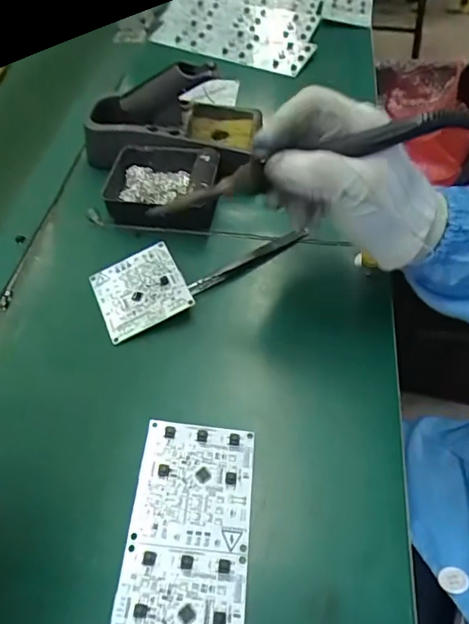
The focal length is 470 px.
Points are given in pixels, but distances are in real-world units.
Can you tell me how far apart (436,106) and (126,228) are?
2.660ft

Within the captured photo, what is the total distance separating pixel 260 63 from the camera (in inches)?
23.77

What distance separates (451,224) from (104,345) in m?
0.252

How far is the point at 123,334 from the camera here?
347mm

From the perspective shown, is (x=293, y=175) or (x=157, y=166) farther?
(x=157, y=166)

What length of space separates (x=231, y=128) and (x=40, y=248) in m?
0.222

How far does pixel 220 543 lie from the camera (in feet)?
0.858

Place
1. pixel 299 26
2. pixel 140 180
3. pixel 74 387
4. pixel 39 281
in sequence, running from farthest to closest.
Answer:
pixel 299 26
pixel 140 180
pixel 39 281
pixel 74 387

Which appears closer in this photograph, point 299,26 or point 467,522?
point 467,522

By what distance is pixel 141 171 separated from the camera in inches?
17.48

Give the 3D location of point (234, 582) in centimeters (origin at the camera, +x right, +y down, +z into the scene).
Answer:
(0.0, 14.4, 25.1)

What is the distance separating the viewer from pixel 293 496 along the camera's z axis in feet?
1.527

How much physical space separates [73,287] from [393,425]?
0.310 m

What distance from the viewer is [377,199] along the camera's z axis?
0.887 feet

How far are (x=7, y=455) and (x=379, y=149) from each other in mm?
302

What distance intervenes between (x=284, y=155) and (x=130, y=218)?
0.598 feet

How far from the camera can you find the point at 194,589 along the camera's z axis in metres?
0.247

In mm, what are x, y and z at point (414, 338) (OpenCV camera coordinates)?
(405, 61, 1062)

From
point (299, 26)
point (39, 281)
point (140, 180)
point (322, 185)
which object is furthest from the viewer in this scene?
point (299, 26)

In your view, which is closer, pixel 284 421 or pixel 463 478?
pixel 463 478

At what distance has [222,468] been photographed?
0.286 m

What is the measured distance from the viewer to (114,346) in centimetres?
34.5

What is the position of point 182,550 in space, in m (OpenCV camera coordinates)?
(-0.028, 0.130, 0.257)
